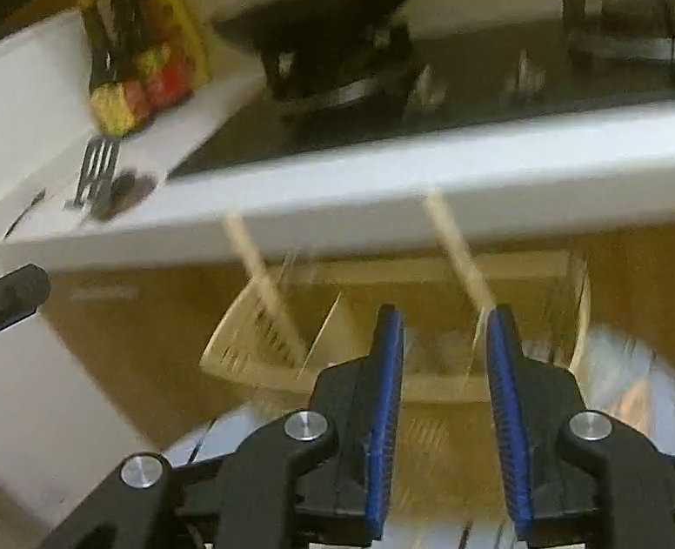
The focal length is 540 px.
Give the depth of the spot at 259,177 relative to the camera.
53 centimetres
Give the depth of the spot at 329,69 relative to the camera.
66 centimetres
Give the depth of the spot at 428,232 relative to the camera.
43 centimetres
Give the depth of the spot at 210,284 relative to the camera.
58 centimetres
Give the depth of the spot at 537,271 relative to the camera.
24 centimetres
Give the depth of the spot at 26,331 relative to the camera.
75 centimetres
